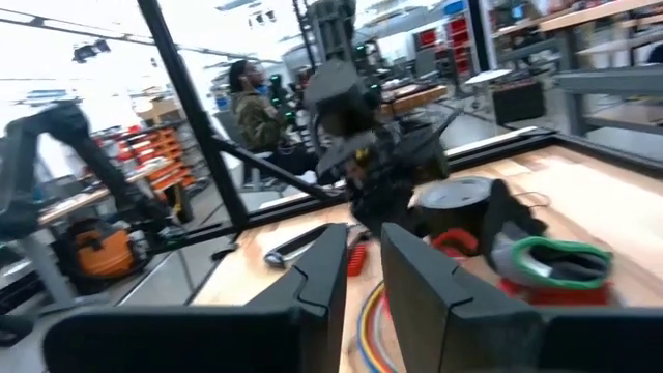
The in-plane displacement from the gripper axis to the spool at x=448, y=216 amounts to 13.7 centimeters to the right and 13.0 centimeters down.
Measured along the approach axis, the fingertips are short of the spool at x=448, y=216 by 28.6 centimeters.
